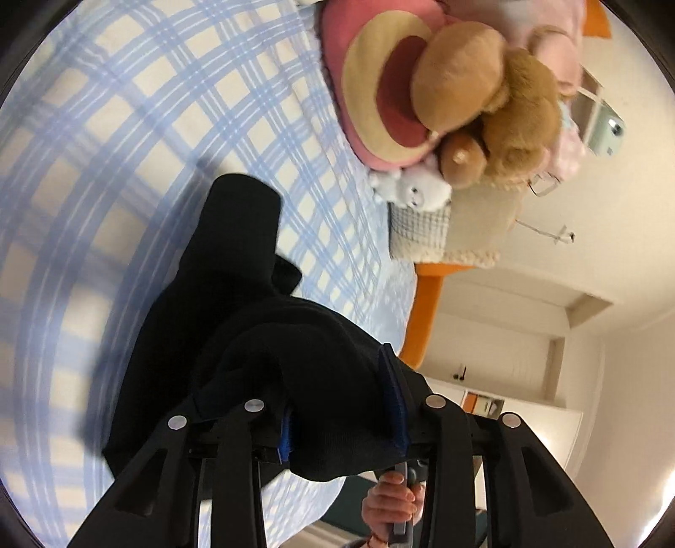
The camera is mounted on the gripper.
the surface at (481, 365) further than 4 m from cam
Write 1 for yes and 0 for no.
0

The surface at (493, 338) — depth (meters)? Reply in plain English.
The depth is 2.25 m.

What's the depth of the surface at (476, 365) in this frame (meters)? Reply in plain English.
Estimated at 2.19 m.

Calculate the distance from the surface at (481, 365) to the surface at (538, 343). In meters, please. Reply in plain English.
Around 0.72 m, point to point.

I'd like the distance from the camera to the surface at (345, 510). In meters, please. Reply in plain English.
Its depth is about 1.88 m.

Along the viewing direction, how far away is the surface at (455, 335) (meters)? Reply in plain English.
About 2.38 m.

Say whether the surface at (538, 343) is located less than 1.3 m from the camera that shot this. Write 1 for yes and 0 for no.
0

